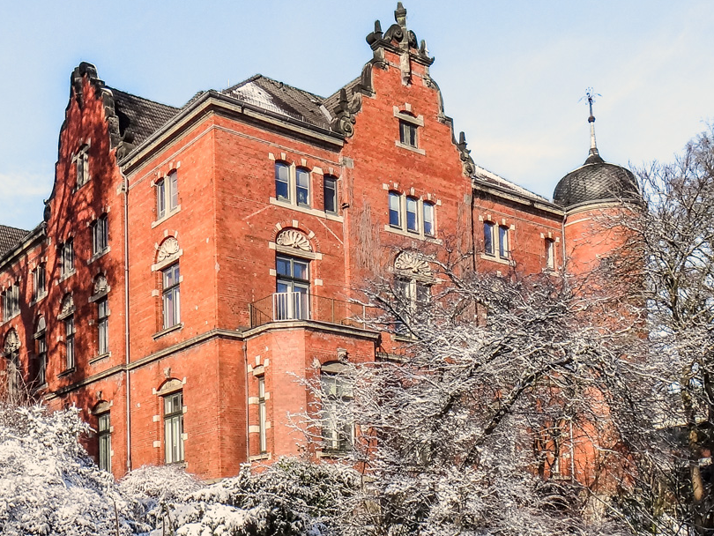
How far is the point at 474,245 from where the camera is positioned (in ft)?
111

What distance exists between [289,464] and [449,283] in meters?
12.1

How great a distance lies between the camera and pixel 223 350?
26017 mm

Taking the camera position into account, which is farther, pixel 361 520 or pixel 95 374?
pixel 95 374

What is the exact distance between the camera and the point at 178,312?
28219 millimetres

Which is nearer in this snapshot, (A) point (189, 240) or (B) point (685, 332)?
(B) point (685, 332)

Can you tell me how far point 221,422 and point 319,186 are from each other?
8.05 m

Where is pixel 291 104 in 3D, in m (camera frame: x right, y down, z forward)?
(-2.13, -5.28, 30.97)

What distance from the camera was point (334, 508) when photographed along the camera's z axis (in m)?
18.9

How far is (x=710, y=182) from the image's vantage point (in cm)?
2882

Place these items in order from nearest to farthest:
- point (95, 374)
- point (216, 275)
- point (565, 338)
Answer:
point (565, 338) < point (216, 275) < point (95, 374)

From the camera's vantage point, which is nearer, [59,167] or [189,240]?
[189,240]

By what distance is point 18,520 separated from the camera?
16220mm

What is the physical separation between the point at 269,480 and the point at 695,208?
15351mm

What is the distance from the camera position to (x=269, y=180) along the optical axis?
92.4ft

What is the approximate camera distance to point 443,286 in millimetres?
31132

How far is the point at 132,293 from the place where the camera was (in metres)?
30.4

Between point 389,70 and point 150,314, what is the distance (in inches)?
441

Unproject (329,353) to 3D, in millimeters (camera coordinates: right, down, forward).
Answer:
(-747, 2239, 25690)

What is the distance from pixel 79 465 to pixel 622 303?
16.5 meters

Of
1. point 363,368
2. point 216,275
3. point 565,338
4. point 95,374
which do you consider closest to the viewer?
point 565,338

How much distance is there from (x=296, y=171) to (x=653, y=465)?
1430cm

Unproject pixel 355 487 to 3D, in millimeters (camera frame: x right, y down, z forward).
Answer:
(-35, 3771, 16839)
